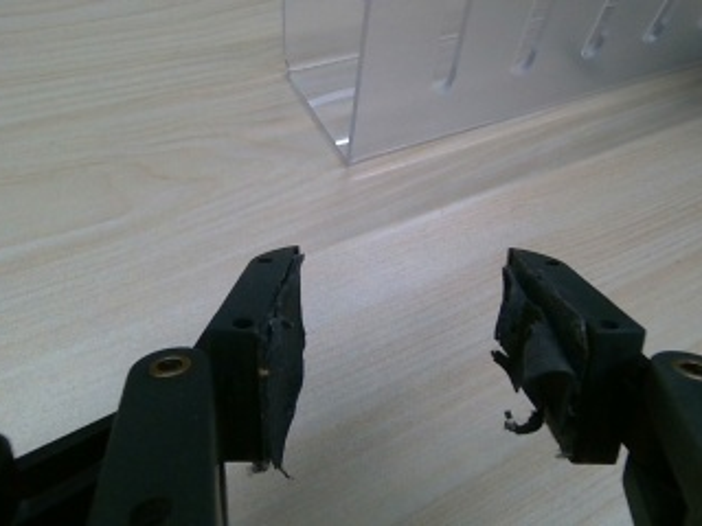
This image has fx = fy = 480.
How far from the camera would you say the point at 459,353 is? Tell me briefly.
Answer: Depth: 15.2 cm.
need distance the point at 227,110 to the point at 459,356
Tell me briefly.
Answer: About 14.0 cm apart.
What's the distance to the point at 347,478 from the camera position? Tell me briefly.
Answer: Estimated at 12.9 cm.
